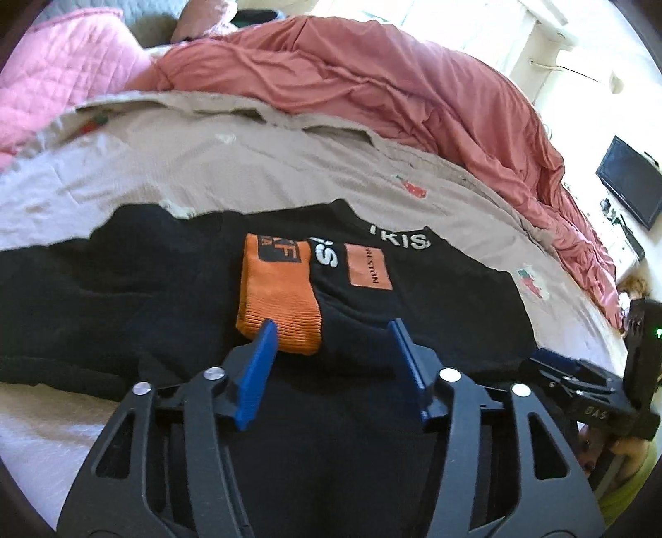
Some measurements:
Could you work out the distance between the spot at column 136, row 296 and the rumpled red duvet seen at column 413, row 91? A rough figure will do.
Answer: 25 inches.
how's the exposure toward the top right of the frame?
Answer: Very bright, washed out
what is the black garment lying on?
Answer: It's lying on a bed with a pale, light-coloured sheet.
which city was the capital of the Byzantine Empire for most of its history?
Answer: Constantinople was its capital for most of its history.
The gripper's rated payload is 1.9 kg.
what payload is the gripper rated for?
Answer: 1.9 kg
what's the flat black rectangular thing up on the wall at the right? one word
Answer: Television
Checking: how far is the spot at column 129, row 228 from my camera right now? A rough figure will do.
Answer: 6 inches.
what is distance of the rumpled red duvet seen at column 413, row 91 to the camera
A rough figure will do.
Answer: 19 inches.
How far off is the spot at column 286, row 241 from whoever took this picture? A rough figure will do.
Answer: 8 inches.
